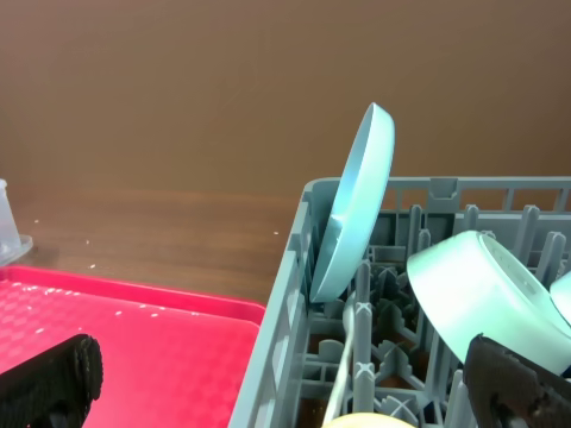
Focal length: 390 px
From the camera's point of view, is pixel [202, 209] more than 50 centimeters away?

Yes.

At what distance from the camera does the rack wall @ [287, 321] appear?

Roughly 26.2 centimeters.

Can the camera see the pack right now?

No.

